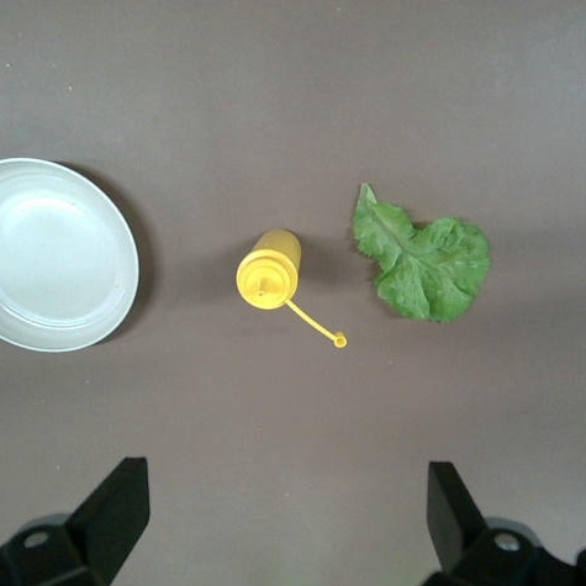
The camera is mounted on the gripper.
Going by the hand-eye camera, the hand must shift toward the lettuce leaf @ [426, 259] up.
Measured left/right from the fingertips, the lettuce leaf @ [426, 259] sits 12.1 centimetres to the right.
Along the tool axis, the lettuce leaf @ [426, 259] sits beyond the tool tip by 34.3 centimetres.
